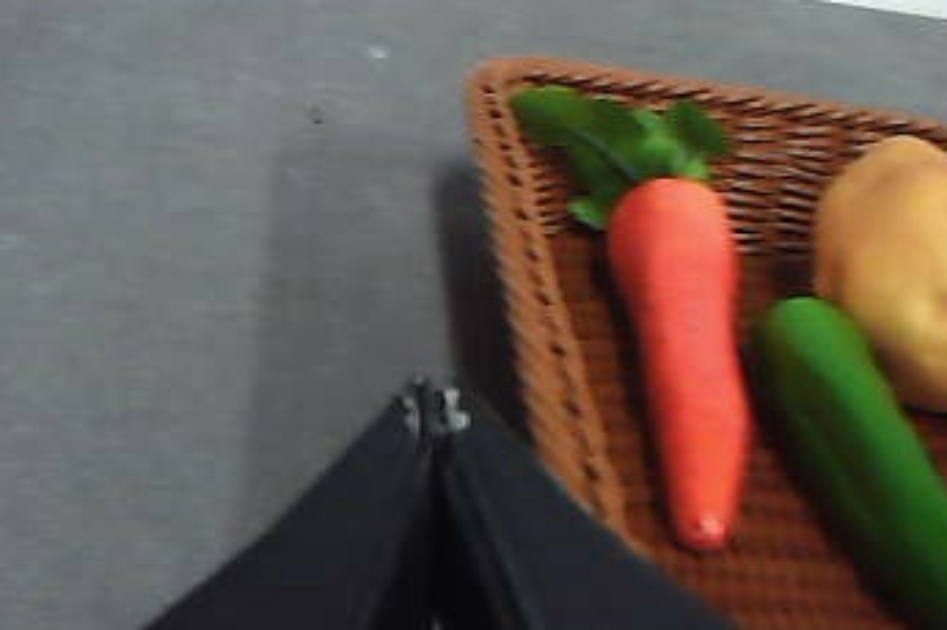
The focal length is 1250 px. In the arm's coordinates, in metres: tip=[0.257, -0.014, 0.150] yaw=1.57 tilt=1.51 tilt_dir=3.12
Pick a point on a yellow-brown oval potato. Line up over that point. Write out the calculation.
Yellow-brown oval potato: pixel (934, 270)
Going straight down, the gripper lands: below the picture
Offset right in the picture ≈ 0.162 m
Offset up in the picture ≈ 0.208 m
Picture right, in the arm's axes = (cos(yaw), sin(yaw)) = (cos(1.57), sin(1.57)) = (0.001, 1.000)
Picture up, in the arm's axes = (-sin(yaw), cos(yaw)) = (-1.000, 0.001)
Move = offset right × picture right + offset up × picture up = 0.162 × (0.001, 1.000) + 0.208 × (-1.000, 0.001) = (-0.208, 0.162) m
New position = tip + move = (0.257, -0.014) + (-0.208, 0.162) = (0.049, 0.148) m
Length of the move = √((-0.208)² + 0.162²) = 0.264 m
Already lined up (within 0.02 m)? 0.264 ≥ 0.02, so no
